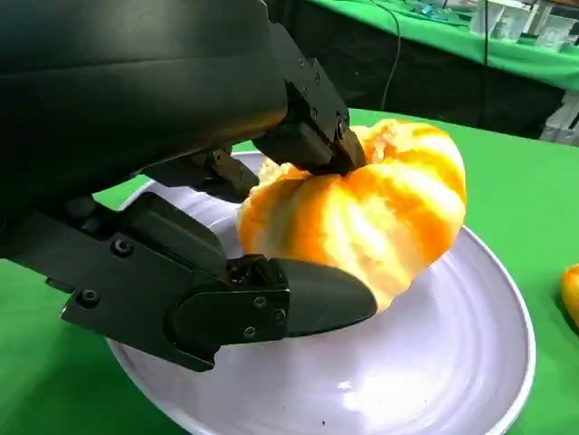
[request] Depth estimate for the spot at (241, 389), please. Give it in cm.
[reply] The spot at (241, 389) sits about 13.3 centimetres away.
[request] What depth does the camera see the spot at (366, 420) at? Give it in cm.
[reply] It's roughly 13.0 centimetres from the lens.
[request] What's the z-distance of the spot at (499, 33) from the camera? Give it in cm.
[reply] Estimated at 71.8 centimetres.
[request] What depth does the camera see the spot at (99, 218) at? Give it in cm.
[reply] It's roughly 7.9 centimetres from the lens.
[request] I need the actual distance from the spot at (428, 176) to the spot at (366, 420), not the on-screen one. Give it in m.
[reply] About 0.094 metres.
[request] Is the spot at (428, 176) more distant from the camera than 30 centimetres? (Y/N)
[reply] N
